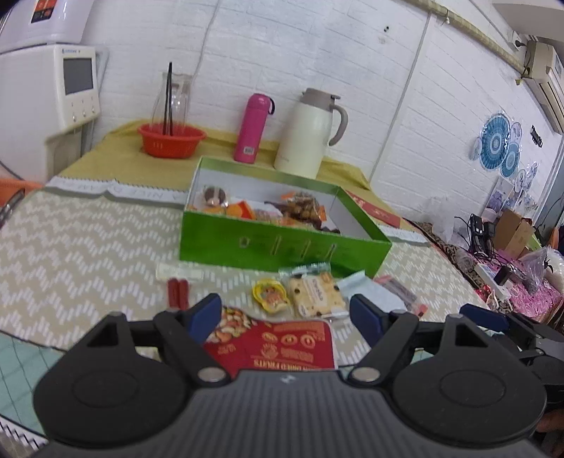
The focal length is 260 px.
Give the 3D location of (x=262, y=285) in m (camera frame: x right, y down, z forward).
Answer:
(-0.031, 0.056, 0.283)

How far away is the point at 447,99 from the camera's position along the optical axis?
0.811m

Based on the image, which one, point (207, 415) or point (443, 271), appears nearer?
point (207, 415)

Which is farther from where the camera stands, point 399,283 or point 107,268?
point 399,283

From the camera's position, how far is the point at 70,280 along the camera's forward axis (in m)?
0.201

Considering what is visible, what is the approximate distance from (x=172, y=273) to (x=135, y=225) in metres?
0.111

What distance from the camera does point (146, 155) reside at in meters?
0.542

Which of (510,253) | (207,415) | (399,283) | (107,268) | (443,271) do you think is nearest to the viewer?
(207,415)

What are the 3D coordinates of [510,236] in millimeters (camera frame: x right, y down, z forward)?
(1282, 14, 1135)

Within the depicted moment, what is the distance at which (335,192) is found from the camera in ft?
1.718

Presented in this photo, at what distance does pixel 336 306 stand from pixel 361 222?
0.630 ft

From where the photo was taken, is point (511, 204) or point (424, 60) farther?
point (511, 204)

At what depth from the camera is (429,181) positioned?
1.006 m

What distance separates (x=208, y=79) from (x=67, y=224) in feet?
1.847

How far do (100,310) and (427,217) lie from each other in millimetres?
1219

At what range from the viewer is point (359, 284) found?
0.335 m

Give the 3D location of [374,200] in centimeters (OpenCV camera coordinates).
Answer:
(26.3, -10.6, 79.0)

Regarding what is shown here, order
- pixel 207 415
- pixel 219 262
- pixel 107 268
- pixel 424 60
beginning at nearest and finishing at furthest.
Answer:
1. pixel 207 415
2. pixel 107 268
3. pixel 219 262
4. pixel 424 60

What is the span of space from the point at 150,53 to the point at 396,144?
2.861 feet

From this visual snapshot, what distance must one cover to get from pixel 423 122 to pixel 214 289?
0.958 m

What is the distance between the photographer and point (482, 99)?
2.738 ft

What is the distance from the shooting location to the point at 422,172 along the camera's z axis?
97.1 cm

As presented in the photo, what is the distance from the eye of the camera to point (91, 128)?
1.872 feet
